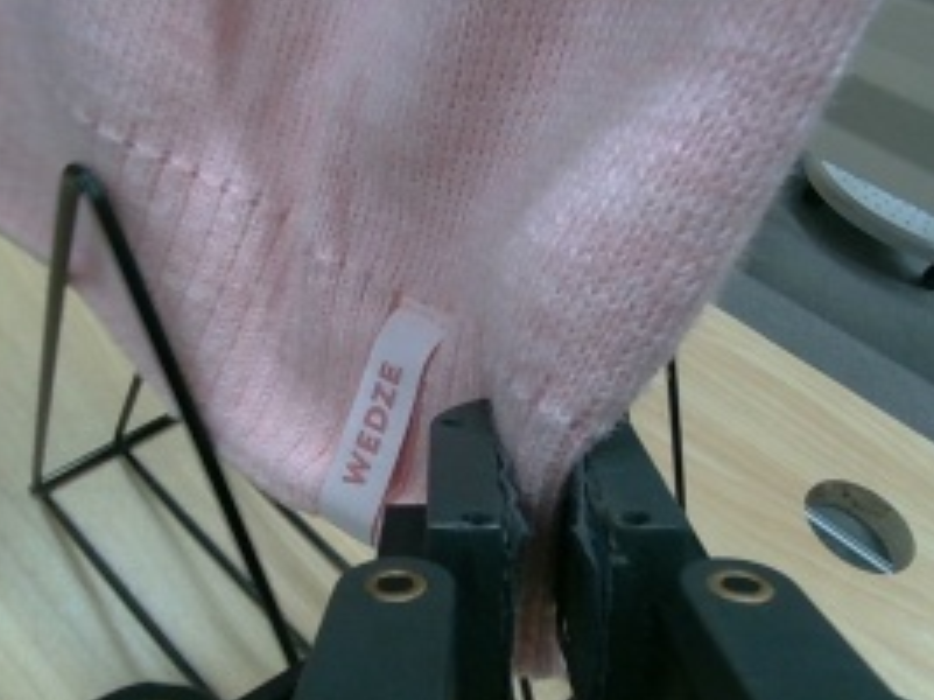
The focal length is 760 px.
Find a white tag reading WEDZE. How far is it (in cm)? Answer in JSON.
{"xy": [376, 425], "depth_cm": 13.2}
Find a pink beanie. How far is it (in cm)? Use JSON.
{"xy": [470, 169], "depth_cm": 10.8}
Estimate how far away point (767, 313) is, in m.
1.464
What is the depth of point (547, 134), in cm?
9.6
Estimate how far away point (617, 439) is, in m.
0.096
